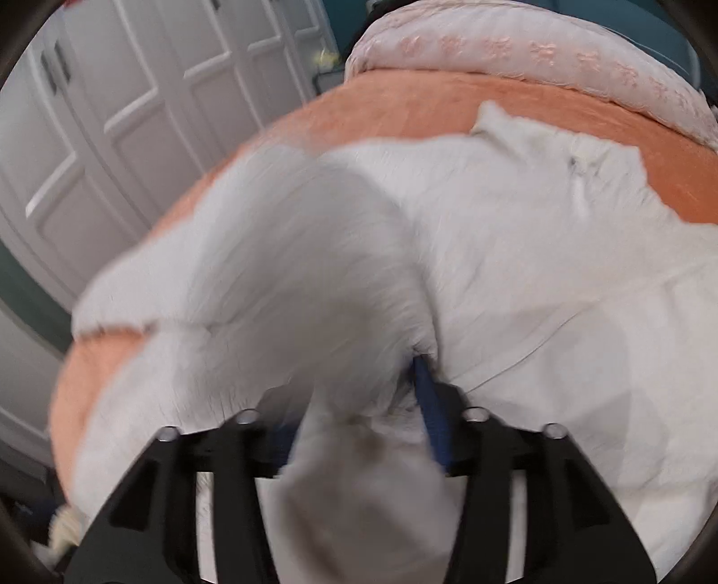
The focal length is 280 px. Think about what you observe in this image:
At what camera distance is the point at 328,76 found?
1.302 m

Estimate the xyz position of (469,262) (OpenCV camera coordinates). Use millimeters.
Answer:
(76, -21, 176)

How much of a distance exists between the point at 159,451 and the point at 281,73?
5.639ft

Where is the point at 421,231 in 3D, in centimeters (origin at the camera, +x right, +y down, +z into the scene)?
(5.0, -4.8, 20.5)

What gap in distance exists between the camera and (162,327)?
0.705 ft

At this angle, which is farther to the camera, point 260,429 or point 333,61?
point 333,61

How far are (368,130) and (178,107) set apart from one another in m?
0.986

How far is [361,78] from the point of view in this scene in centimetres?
74.1

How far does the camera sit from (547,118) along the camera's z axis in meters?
0.338

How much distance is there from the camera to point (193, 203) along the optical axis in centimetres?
38.3

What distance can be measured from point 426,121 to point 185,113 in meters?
1.056

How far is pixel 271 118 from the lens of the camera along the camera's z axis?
121.8 cm

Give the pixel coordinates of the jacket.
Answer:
(561, 270)

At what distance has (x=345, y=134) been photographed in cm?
40.6

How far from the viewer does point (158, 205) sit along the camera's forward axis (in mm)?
862

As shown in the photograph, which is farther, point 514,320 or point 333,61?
point 333,61

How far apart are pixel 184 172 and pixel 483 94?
1113mm

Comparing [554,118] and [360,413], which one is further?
[554,118]
